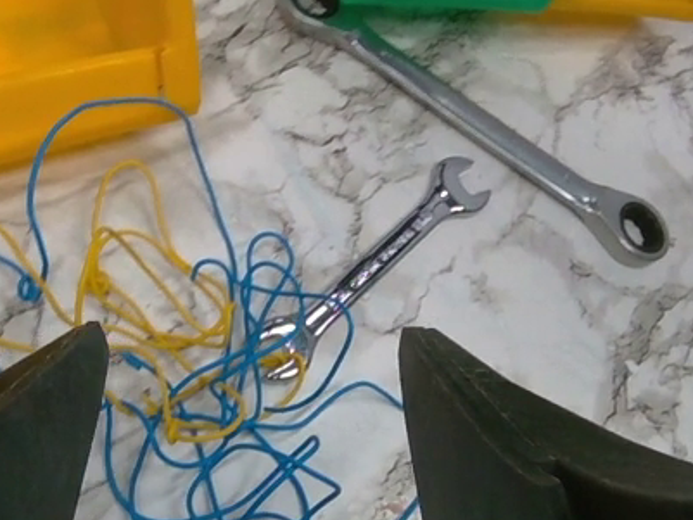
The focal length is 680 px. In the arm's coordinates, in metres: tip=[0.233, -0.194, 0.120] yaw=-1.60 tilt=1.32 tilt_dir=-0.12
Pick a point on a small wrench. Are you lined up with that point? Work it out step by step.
Small wrench: pixel (394, 254)
Where the gripper would land if lowered straight down: (178, 426)
Offset right in the image: about 0.089 m
Offset up in the image: about 0.078 m
Image right, in the arm's axes = (cos(yaw), sin(yaw)) = (cos(-1.60), sin(-1.60)) = (-0.029, -1.000)
Image up, in the arm's axes = (-sin(yaw), cos(yaw)) = (1.000, -0.029)
Move = offset right * image right + offset up * image up = 0.089 * (-0.029, -1.000) + 0.078 * (1.000, -0.029) = (0.075, -0.091) m
New position = tip + move = (0.233, -0.194) + (0.075, -0.091) = (0.308, -0.285) m
Length of the move = sqrt(0.075^2 + (-0.091)^2) = 0.118 m
Lined up (within 0.02 m)? 0.118 >= 0.02, so no
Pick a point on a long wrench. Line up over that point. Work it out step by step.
Long wrench: pixel (489, 132)
Where the gripper would land if lowered straight down: (178, 426)
Offset right in the image: about 0.145 m
Offset up in the image: about 0.151 m
Image right, in the arm's axes = (cos(yaw), sin(yaw)) = (cos(-1.60), sin(-1.60)) = (-0.029, -1.000)
Image up, in the arm's axes = (-sin(yaw), cos(yaw)) = (1.000, -0.029)
Move = offset right * image right + offset up * image up = 0.145 * (-0.029, -1.000) + 0.151 * (1.000, -0.029) = (0.147, -0.149) m
New position = tip + move = (0.233, -0.194) + (0.147, -0.149) = (0.380, -0.343) m
Length of the move = sqrt(0.147^2 + (-0.149)^2) = 0.209 m
Already lined up (within 0.02 m)? 0.209 >= 0.02, so no
